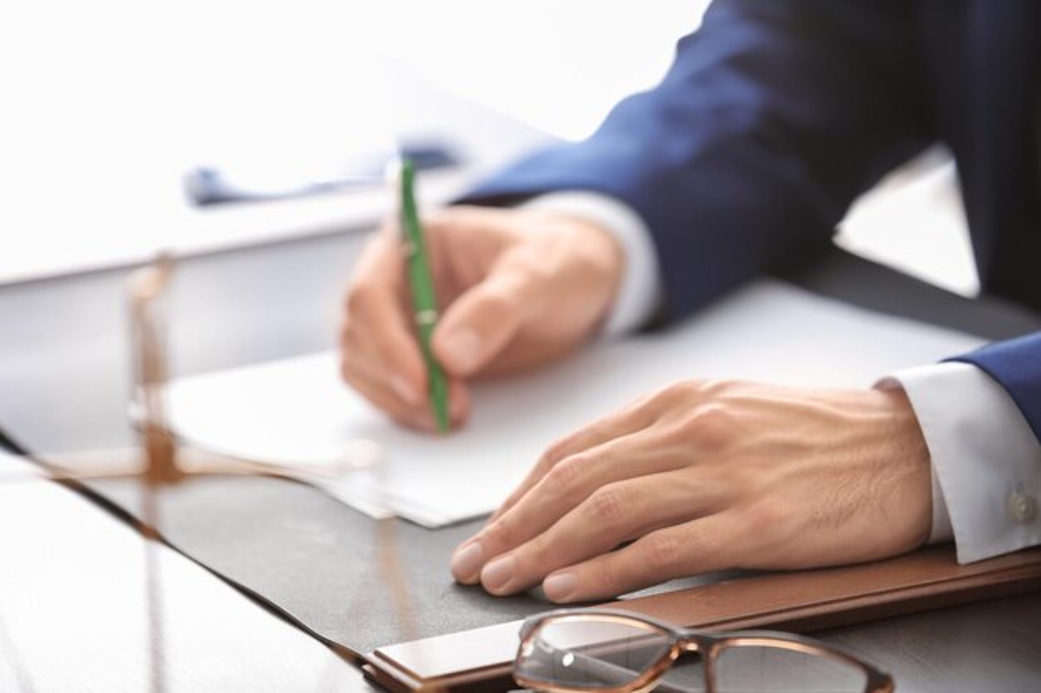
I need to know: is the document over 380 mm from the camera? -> yes
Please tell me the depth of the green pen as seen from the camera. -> 948 mm
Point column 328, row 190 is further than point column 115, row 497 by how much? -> 298 mm
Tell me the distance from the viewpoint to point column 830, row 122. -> 1095 mm
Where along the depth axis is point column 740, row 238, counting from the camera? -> 1034 mm
